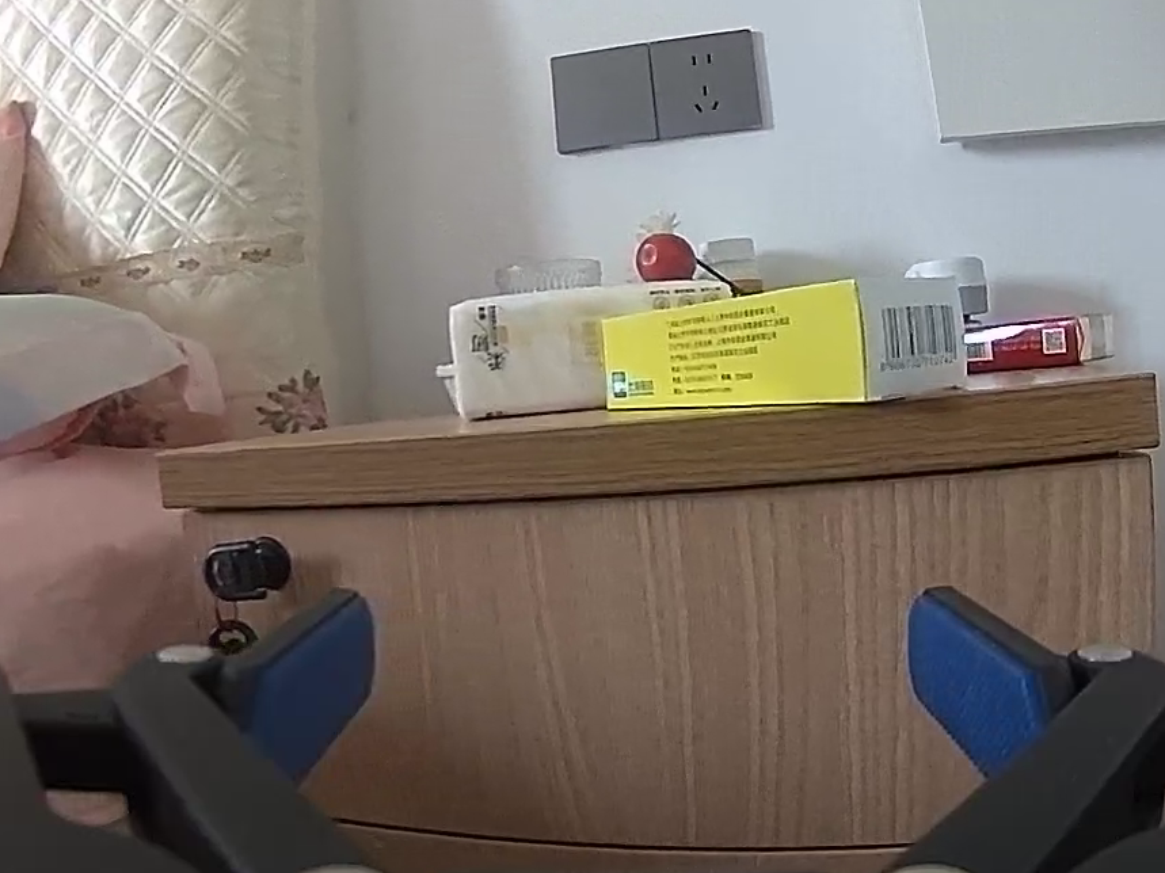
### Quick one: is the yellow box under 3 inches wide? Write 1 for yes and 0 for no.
1

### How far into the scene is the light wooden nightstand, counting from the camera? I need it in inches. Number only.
14.1

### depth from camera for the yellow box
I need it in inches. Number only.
12.7

